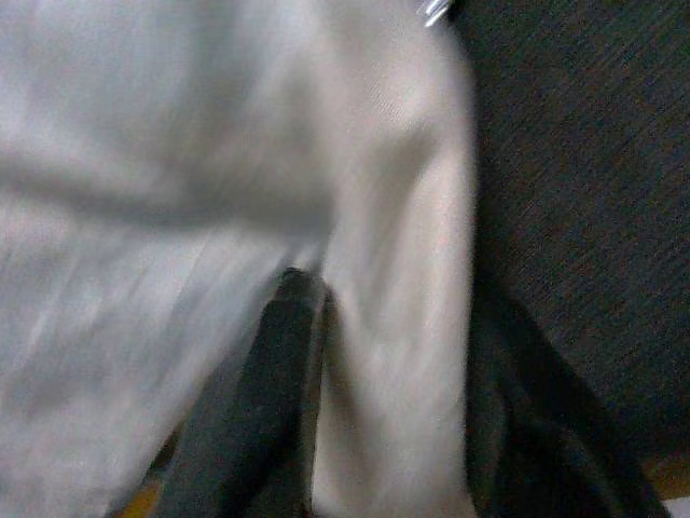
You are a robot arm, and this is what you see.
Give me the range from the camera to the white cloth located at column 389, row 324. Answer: 8.1 centimetres
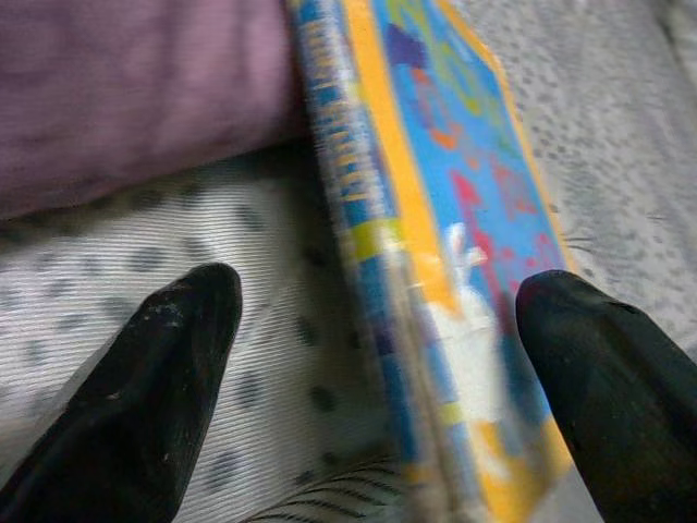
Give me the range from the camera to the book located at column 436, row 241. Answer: 9.5 centimetres
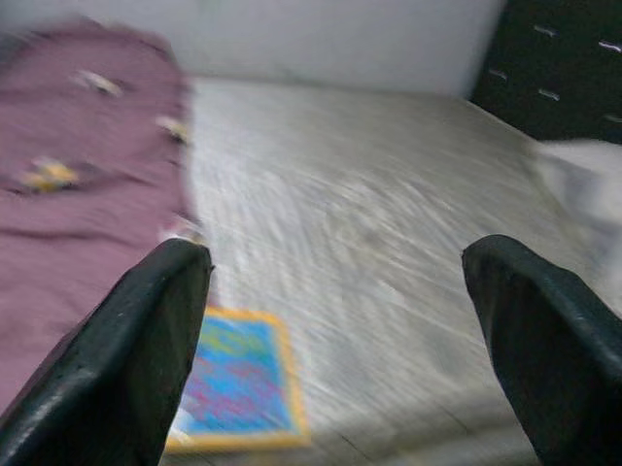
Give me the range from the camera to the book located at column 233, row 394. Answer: 43.3 centimetres
